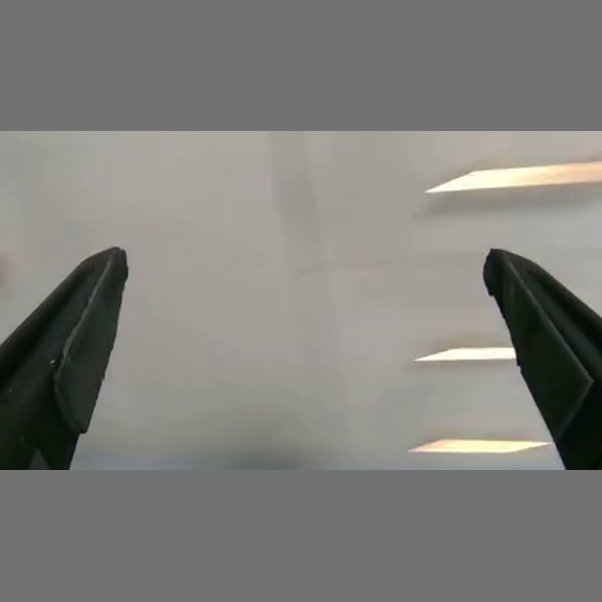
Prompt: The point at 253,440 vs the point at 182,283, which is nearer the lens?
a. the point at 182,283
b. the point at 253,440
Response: a. the point at 182,283

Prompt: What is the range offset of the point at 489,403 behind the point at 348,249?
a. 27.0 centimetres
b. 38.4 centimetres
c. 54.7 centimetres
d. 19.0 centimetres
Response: d. 19.0 centimetres

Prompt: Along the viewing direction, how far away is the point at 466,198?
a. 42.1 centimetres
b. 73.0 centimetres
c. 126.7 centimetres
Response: a. 42.1 centimetres

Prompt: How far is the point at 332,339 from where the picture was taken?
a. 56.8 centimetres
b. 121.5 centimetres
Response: a. 56.8 centimetres

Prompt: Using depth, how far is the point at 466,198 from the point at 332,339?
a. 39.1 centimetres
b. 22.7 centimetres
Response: b. 22.7 centimetres

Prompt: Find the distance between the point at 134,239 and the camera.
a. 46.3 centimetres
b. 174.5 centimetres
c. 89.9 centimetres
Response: a. 46.3 centimetres

